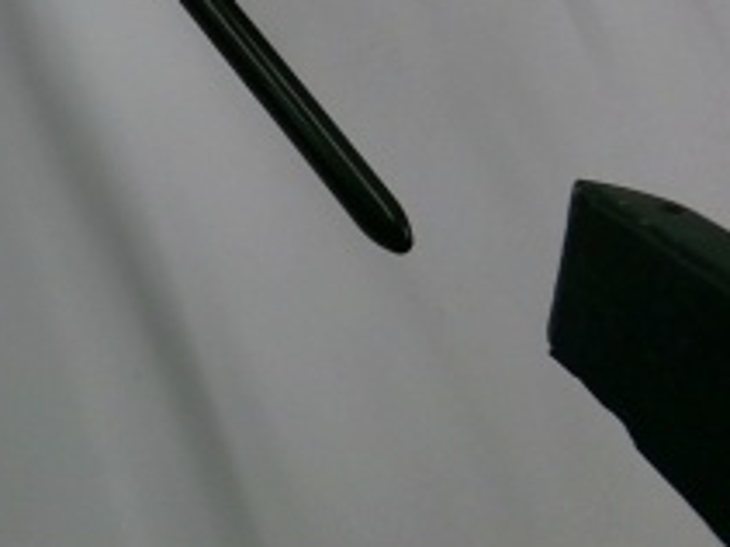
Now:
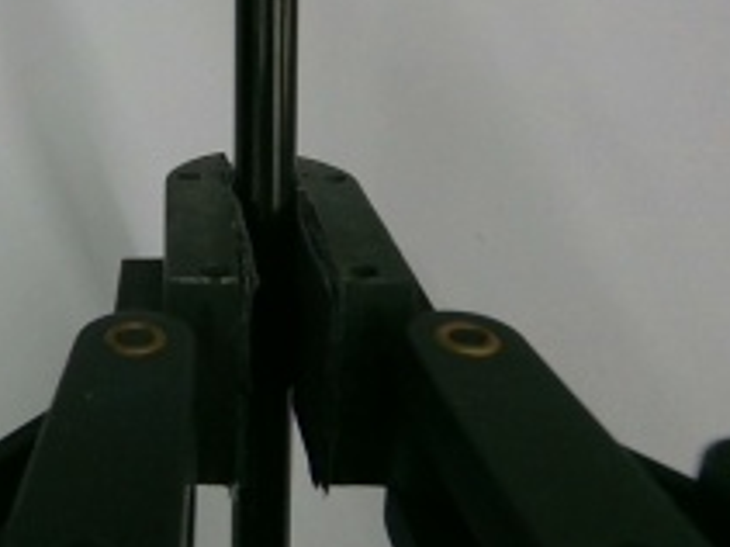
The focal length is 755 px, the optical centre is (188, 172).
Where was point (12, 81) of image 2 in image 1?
[69, 157]
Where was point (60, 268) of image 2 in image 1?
[102, 319]
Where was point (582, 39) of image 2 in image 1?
[545, 141]
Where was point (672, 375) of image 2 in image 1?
[589, 432]
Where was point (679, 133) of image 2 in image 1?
hidden
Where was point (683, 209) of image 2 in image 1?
hidden
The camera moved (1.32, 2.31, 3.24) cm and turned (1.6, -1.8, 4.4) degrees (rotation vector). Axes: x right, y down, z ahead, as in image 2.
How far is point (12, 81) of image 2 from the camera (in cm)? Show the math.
In image 1: (69, 157)
Lens distortion: small
With the camera's turn undone = (69, 157) rotated by (-1.6, 1.8, -4.4) degrees = (93, 186)
Parallax in y = 186 - 81 = 105 px
Pixels from centre = 186 - 172 = 14 px
Depth = (focal length · move down - pixels from centre · move ahead) / parallax = (755 · 2.31 - 14 · 3.24) / 105 = (1744.05 - 45.36) / 105 = 1698.69 / 105 = 16.2 cm
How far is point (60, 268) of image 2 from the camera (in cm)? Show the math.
In image 1: (102, 319)
Lens distortion: small
With the camera's turn undone = (102, 319) rotated by (-1.6, 1.8, -4.4) degrees = (138, 346)
Parallax in x = 138 - 60 = 78 px
Pixels from centre = 138 - 188 = -50 px
Depth = (focal length · move right - pixels from centre · move ahead) / parallax = (755 · 1.32 - (-50) · 3.24) / 78 = (996.6 - (-162)) / 78 = 1158.6 / 78 = 14.9 cm
